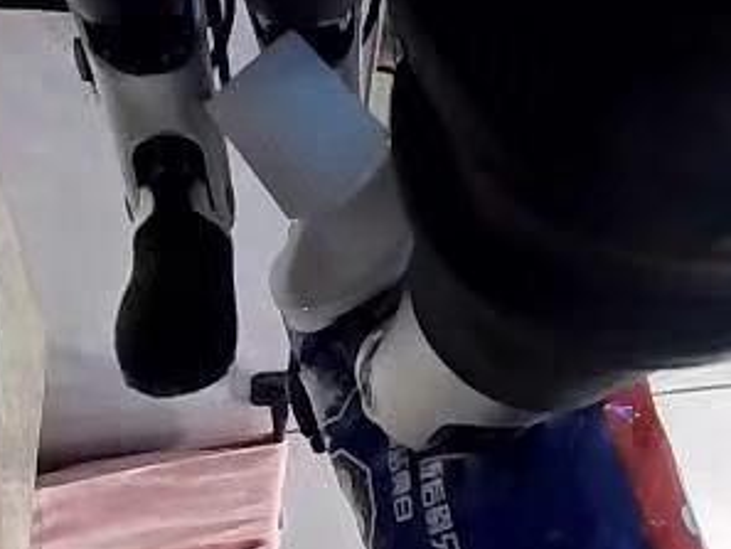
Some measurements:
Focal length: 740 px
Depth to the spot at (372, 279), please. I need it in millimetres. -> It's roughly 111 mm from the lens.
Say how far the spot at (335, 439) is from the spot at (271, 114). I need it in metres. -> It comes to 0.050 m.
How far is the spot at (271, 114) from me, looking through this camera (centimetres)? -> Estimated at 11.5 cm.
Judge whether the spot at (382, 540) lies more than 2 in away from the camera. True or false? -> true
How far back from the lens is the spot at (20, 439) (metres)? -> 0.593 m from the camera.
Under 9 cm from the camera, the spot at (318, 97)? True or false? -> false
